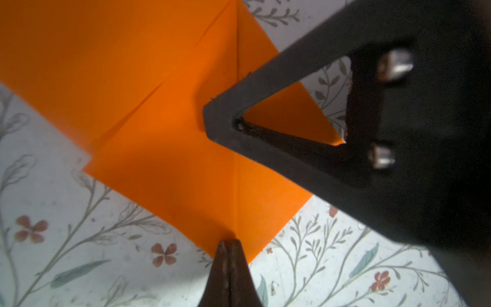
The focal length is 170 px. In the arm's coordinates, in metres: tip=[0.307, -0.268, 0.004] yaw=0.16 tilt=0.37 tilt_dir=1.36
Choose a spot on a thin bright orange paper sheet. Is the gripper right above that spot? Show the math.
Thin bright orange paper sheet: pixel (222, 197)
Going straight down, the gripper lands at: (228, 246)
Offset right in the image ≈ -0.004 m
Offset up in the image ≈ 0.028 m
Image right, in the arm's axes = (cos(yaw), sin(yaw)) = (cos(0.16), sin(0.16)) = (0.987, 0.159)
Image up, in the arm's axes = (-sin(yaw), cos(yaw)) = (-0.159, 0.987)
Move = offset right × image right + offset up × image up = -0.004 × (0.987, 0.159) + 0.028 × (-0.159, 0.987) = (-0.008, 0.027) m
Goal = tip + move = (0.307, -0.268) + (-0.008, 0.027) = (0.299, -0.241) m
Length of the move = √((-0.008)² + 0.027²) = 0.028 m
Lined up (within 0.02 m)? 0.028 ≥ 0.02, so no
